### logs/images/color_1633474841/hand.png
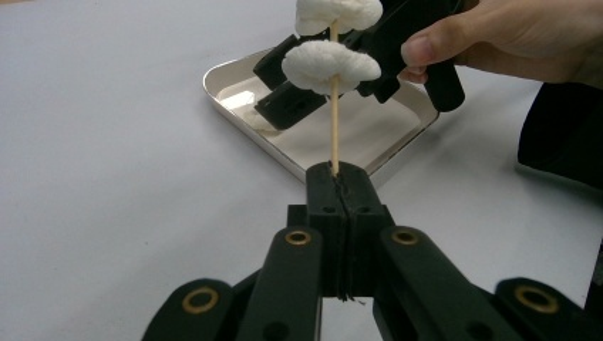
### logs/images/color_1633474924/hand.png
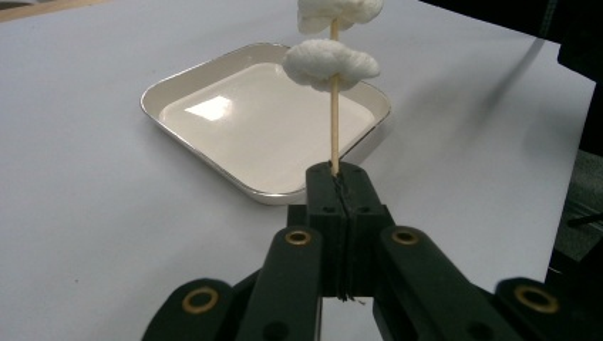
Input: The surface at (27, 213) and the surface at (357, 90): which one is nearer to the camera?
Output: the surface at (27, 213)
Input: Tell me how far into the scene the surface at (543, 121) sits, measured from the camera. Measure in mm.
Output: 283 millimetres
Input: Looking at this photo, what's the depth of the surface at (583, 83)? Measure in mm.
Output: 342 millimetres
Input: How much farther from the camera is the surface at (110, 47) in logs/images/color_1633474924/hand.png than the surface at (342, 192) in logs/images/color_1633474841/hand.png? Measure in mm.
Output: 209 millimetres
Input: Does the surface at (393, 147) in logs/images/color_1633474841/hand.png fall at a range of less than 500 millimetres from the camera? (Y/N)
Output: Y
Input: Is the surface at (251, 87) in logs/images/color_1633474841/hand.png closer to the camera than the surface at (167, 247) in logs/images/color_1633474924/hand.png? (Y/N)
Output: N
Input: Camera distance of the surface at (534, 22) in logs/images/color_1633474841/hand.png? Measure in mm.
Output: 160 millimetres
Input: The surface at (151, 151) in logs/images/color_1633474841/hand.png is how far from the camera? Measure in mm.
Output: 200 millimetres
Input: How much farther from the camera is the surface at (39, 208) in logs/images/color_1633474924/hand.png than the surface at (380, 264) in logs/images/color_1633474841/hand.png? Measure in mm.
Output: 100 millimetres
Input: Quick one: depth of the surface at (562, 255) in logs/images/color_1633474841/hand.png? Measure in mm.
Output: 191 millimetres
